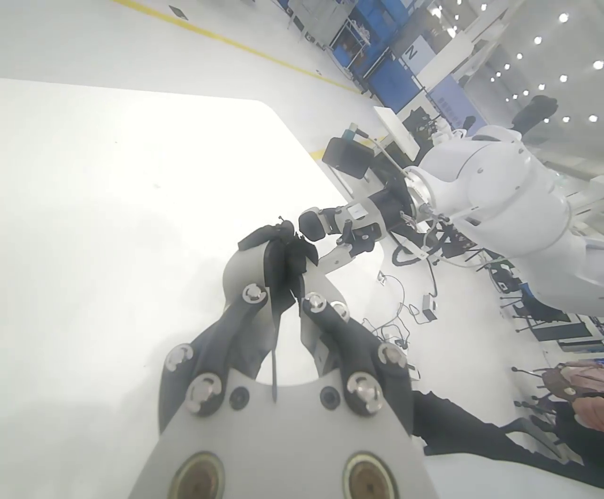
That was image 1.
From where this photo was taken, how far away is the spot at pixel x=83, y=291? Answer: 21 centimetres
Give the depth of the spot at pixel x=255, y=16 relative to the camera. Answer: 303 centimetres
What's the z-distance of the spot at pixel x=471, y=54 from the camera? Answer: 429 centimetres
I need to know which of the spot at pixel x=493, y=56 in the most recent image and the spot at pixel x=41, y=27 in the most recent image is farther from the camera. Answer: The spot at pixel x=493, y=56 in the most recent image
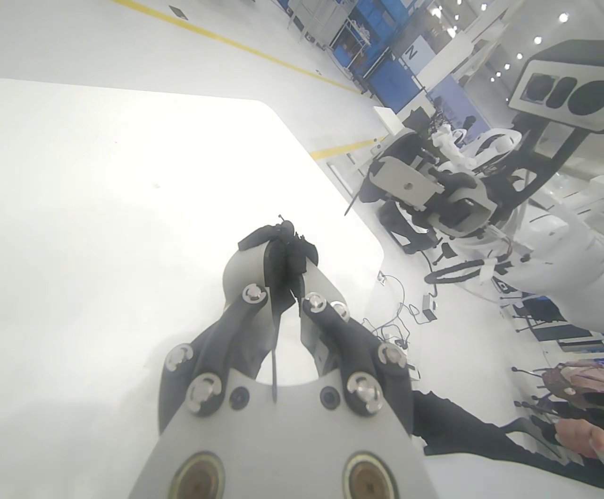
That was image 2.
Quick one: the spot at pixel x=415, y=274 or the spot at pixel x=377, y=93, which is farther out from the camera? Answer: The spot at pixel x=377, y=93
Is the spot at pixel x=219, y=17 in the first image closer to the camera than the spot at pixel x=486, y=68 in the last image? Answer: Yes
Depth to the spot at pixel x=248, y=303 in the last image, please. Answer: 9 centimetres
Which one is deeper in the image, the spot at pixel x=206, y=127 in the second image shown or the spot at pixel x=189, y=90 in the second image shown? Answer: The spot at pixel x=189, y=90 in the second image shown
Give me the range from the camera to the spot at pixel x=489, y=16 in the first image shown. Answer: 402 centimetres
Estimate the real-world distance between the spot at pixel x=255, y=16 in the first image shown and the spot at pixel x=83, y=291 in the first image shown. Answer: 440 centimetres
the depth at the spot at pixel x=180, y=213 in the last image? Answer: 31 centimetres
